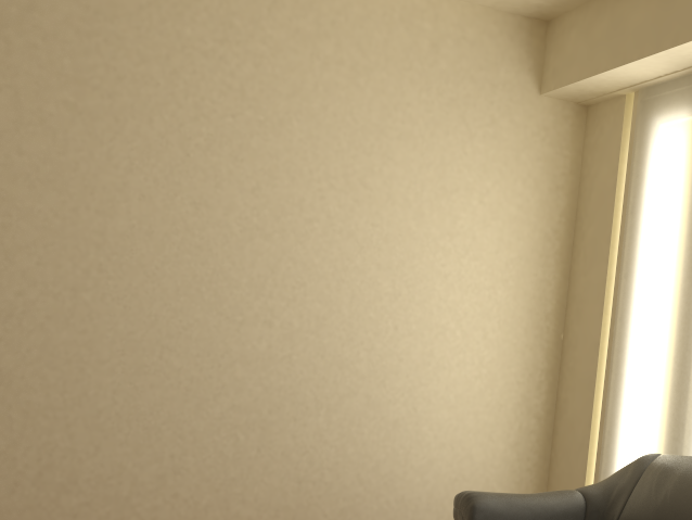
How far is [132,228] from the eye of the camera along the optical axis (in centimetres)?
448

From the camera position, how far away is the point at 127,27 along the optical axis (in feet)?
14.7

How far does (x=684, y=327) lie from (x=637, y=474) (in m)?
0.74

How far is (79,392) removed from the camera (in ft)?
14.4

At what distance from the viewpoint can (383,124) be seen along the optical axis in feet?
16.1

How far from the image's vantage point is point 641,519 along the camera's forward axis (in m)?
3.72

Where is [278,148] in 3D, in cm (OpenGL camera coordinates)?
(-33, 54, -472)

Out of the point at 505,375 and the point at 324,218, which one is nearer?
the point at 324,218

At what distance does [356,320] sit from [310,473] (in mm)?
794

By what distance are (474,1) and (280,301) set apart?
6.11 feet

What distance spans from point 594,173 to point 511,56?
0.76m

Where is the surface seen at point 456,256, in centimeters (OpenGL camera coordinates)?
(57, 2, -503)

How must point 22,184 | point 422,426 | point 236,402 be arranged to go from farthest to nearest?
point 422,426, point 236,402, point 22,184

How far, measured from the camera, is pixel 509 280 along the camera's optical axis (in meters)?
5.13

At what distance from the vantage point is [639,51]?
441 cm

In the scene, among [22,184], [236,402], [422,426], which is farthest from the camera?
[422,426]

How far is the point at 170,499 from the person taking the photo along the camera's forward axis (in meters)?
4.50

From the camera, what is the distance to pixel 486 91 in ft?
16.8

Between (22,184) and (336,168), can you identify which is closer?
(22,184)

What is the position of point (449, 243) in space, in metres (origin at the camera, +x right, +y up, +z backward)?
(0.54, 0.08, -5.01)

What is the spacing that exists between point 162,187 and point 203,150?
0.27 metres

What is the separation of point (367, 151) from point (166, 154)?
1.01 meters

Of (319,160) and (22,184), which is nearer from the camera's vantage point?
(22,184)
